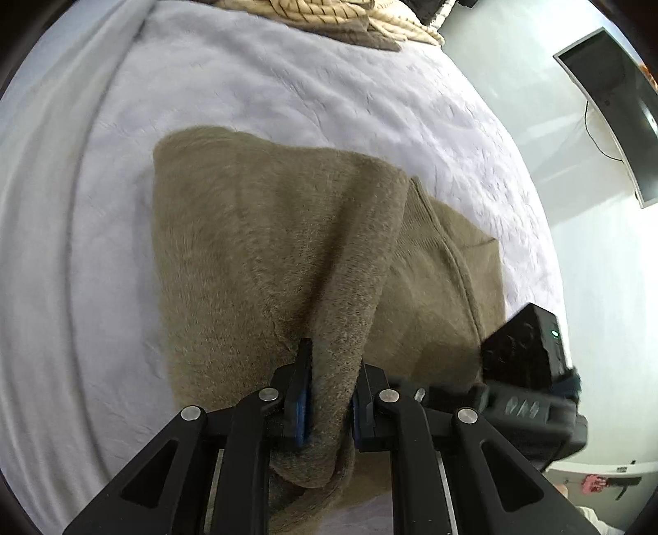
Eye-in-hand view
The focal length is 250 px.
In three-dimensional space, how far apart are point [498, 352] and point [417, 234] in centimeters? No need to be exact.
11 centimeters
In three-dimensional space, how far apart are point [222, 418] and point [177, 239] in centimeters? No need to be exact.
11 centimeters
In three-dimensional space, how far apart are point [205, 340] and point [282, 279] in centimeters? No need to be exact.
6 centimeters
Would point [222, 418] be farther from the viewpoint than point [177, 239]? Write 1 for yes and 0 for no.
0
I want to know how far point [282, 279] is from the camera. Report lengths in centimeters. No need to be exact.
14 centimeters
If I'm looking through this camera, how far away is point [205, 340] in centimeters? No need to be exact.
13 centimeters
Depth to point [498, 352], please. Report lengths in centimeters. No need to be exact.
14 centimeters
